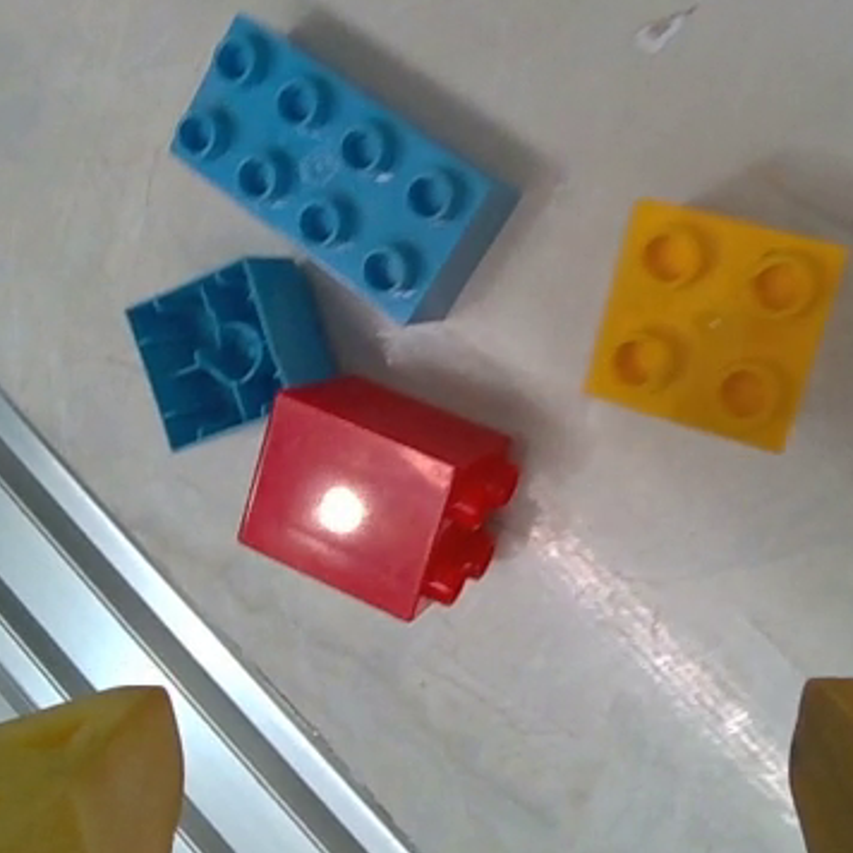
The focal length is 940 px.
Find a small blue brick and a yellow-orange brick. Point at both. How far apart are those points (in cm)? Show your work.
Small blue brick: pixel (391, 212), depth ≈ 17.7 cm
Yellow-orange brick: pixel (722, 300), depth ≈ 13.9 cm
Offset across the image ≈ 5.6 cm
Depth offset = 17.7 - 13.9 = 3.8 cm
Straight-line distance = √(offset across the image² + depth offset²) = √(5.6² + 3.8²) = 6.8 cm
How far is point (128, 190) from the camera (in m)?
0.219
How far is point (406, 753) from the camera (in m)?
0.210
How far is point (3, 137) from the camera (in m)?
0.230
